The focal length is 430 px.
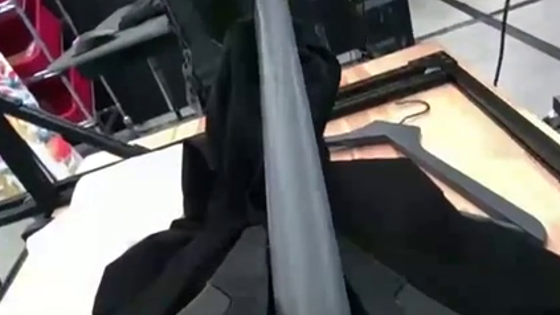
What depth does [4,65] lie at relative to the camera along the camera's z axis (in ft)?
6.915

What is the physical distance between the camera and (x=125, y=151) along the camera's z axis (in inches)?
27.62

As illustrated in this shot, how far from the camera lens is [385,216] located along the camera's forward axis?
433 mm

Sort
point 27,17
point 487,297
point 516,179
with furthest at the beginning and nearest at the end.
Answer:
point 27,17 > point 516,179 > point 487,297

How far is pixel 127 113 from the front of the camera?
2.949 m

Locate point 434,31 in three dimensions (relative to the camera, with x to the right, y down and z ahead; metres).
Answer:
(0.955, -0.782, 2.740)

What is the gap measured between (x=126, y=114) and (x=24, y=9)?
97.2 centimetres

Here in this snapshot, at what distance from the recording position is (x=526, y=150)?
51.3cm

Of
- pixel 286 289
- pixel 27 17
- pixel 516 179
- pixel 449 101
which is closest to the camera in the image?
pixel 286 289

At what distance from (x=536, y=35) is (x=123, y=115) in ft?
8.319

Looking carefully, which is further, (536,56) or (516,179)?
(536,56)

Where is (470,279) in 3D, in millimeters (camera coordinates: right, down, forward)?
(155, 100, 353)

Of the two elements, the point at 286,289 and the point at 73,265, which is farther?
the point at 73,265

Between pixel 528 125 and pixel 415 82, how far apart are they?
0.215 meters

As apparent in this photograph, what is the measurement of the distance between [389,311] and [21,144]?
77.6cm

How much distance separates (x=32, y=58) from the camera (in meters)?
2.133

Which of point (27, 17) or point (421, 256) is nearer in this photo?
point (421, 256)

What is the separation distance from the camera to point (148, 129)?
2881mm

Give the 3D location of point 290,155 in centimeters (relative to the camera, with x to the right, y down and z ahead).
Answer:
(0.2, 0.0, 9.4)

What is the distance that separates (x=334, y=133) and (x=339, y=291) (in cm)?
61.8

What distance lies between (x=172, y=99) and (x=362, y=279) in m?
2.996

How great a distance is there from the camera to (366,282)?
0.074 m

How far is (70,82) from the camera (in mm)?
2396
